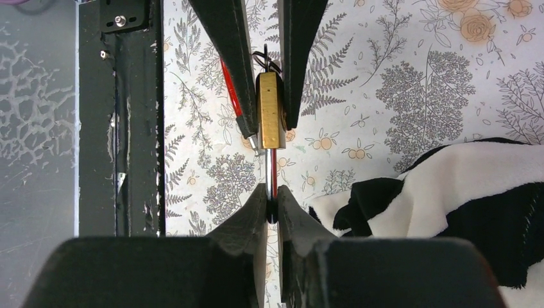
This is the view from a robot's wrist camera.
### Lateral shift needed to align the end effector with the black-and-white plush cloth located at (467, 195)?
0.141 metres to the right.

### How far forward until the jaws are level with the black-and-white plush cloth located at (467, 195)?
0.025 metres.

